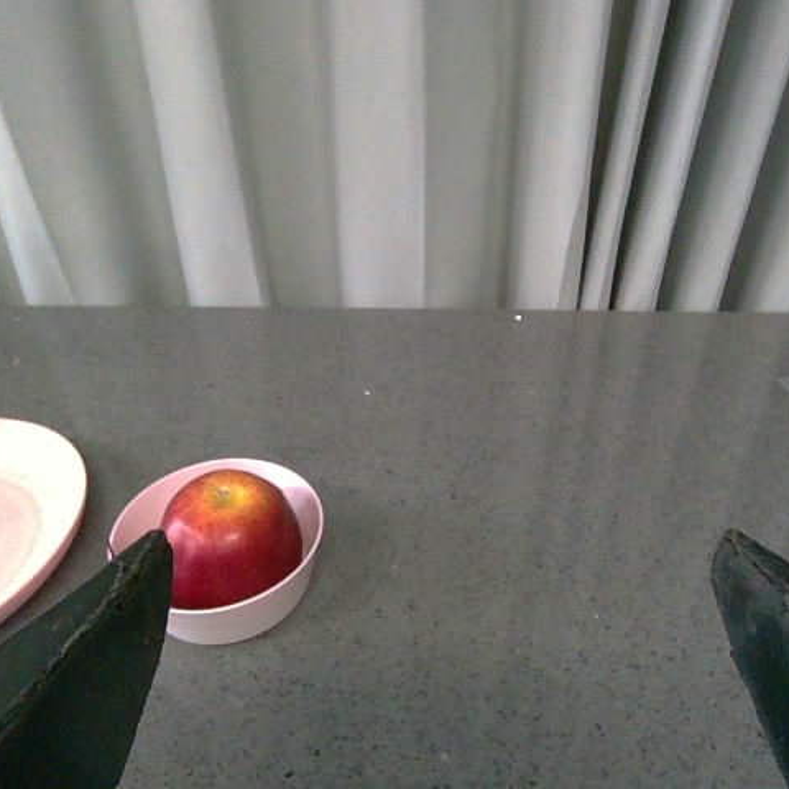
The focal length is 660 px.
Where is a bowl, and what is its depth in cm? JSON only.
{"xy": [232, 623], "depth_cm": 34.7}
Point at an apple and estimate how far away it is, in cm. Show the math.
Pixel: (229, 525)
Edge pixels: (221, 468), (241, 600)
Apparent size = √((241 − 221)² + (600 − 468)²) = 134 px
True size ≈ 7.1 cm
Distance = focal length × true size ÷ apparent size = 660 × 7.1 ÷ 134 = 35.0 cm
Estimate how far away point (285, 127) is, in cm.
63.0
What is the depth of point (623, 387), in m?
0.585
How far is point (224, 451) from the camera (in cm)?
50.1
